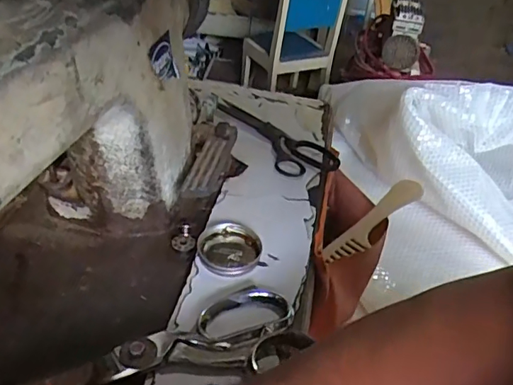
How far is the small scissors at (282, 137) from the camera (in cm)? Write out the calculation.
Edge pixels: (217, 106), (340, 165)
Actual span across the view ≈ 16.8 cm
Span in pixels = √((340 − 217)² + (165 − 106)²) = 136 px
Focal length ≈ 510 px
Depth = focal length × actual span / span in pixels = 510 × 16.8 / 136 = 63.0 cm
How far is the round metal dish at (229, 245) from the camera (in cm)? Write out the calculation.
Edge pixels: (197, 248), (262, 248)
Actual span across the view ≈ 5.7 cm
Span in pixels = 262 − 197 = 65 px
Depth = focal length × actual span / span in pixels = 510 × 5.7 / 65 = 44.7 cm
